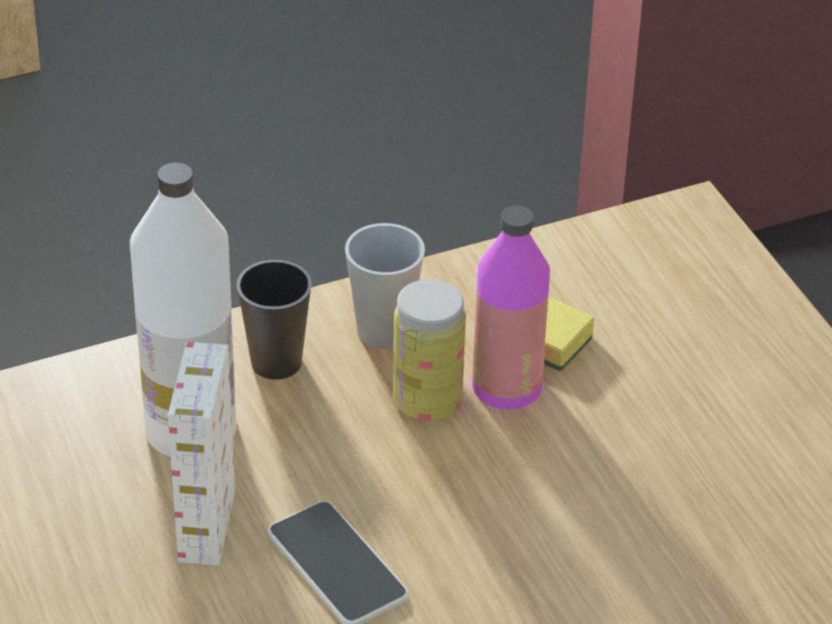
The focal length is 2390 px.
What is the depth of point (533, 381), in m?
2.31
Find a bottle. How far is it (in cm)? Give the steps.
Pixel: (178, 292)
Edge pixels: (136, 312), (230, 304)
Size in pixels = √((230 − 136)² + (312 − 304)²) = 94 px
Real size ≈ 8.6 cm
Depth = focal length × real size / size in pixels = 2390 × 8.6 / 94 = 218.7 cm
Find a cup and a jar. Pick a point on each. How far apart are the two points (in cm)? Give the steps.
Cup: pixel (381, 277), depth ≈ 230.7 cm
Jar: pixel (429, 349), depth ≈ 223.9 cm
Gap in the image plane ≈ 8.3 cm
Depth gap = 230.7 − 223.9 = 6.8 cm
Distance = √(gap in the image plane² + depth gap²) = √(8.3² + 6.8²) = 10.7 cm
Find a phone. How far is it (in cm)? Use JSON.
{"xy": [338, 563], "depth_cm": 215.6}
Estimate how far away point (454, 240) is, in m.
3.96
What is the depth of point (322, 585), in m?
2.14
